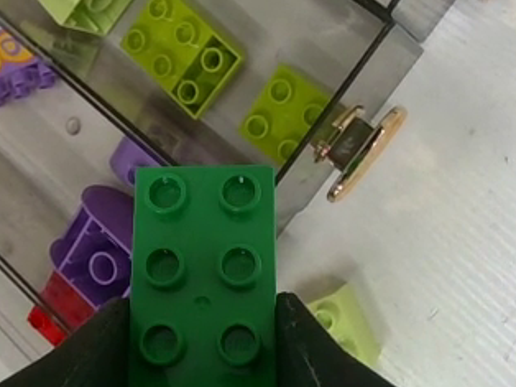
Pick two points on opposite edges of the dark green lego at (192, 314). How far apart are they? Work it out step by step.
Actual size ≈ 3.0 cm
Endpoints: (130, 314), (273, 314)
Size in the image = 273 - 130 = 143 px
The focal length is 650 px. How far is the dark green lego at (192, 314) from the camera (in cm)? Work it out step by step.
Depth = focal length × actual size / size in the image = 650 × 3.0 / 143 = 13.6 cm
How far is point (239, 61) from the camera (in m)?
0.249
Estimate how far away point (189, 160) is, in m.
0.269
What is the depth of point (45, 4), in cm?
26.6
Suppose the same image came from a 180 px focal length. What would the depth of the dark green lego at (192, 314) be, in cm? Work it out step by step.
Depth = focal length × actual size / size in the image = 180 × 3.0 / 143 = 3.8 cm
